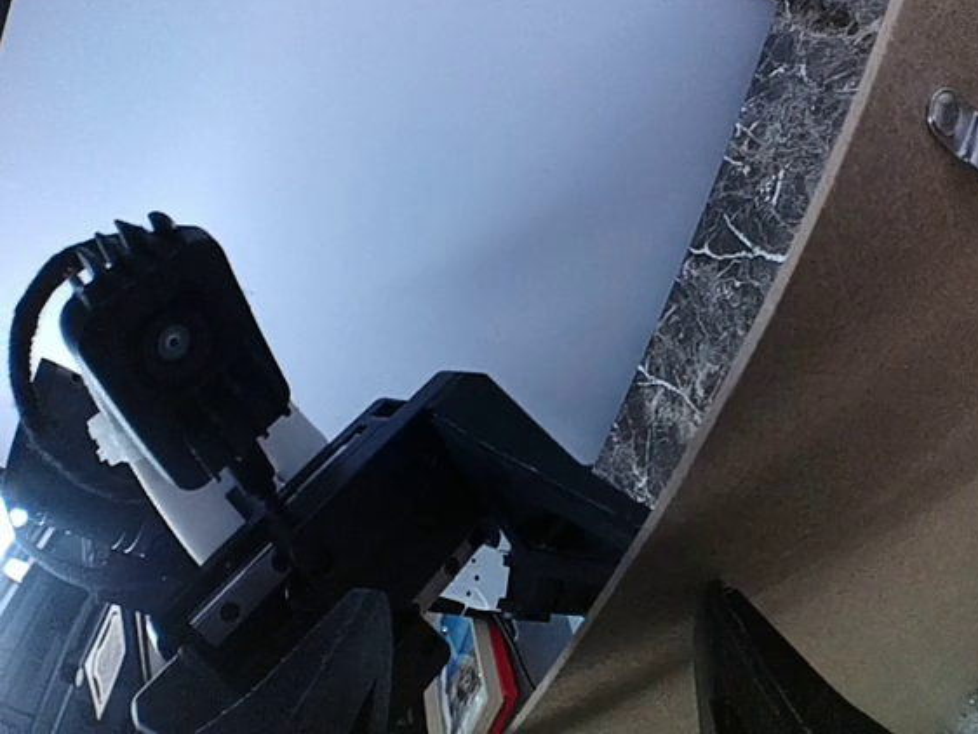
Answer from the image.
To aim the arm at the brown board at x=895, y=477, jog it 6 centimetres to the right and 2 centimetres up.
